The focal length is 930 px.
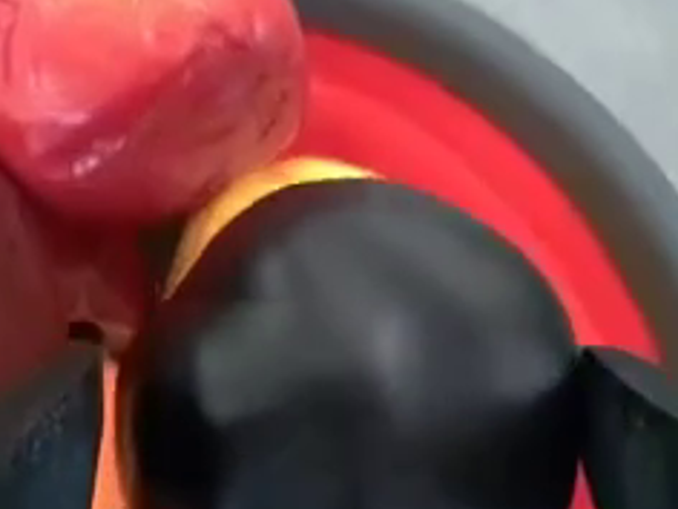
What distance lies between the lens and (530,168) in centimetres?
19.1

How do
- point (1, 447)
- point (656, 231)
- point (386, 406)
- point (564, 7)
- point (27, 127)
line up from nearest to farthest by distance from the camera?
1. point (1, 447)
2. point (386, 406)
3. point (27, 127)
4. point (656, 231)
5. point (564, 7)

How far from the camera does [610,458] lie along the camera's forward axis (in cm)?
10.0

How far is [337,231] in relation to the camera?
0.110m

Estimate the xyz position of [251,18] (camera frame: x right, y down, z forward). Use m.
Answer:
(-0.013, -0.034, 0.134)

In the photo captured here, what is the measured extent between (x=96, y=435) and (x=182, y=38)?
0.058 m

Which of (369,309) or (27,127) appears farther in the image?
(27,127)

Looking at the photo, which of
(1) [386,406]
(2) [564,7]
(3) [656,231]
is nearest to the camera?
(1) [386,406]

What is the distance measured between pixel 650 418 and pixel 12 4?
0.098m

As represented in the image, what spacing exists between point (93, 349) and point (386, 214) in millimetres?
38

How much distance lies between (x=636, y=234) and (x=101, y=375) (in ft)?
0.383

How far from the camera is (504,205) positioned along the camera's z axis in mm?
194

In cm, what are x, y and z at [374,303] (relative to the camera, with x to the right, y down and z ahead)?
(0.4, 0.5, 10.3)

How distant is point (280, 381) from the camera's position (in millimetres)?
102

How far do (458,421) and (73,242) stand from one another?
0.072m

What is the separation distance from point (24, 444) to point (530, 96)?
0.447 ft

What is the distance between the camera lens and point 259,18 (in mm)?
136

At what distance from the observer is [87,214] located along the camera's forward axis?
0.455 feet

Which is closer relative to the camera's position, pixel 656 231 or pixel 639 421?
pixel 639 421

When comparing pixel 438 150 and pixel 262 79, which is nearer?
pixel 262 79

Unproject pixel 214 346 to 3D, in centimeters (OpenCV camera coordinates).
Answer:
(-1.4, 1.0, 10.6)

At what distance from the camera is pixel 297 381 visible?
10.1 centimetres

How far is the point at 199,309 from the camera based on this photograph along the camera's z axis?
110mm
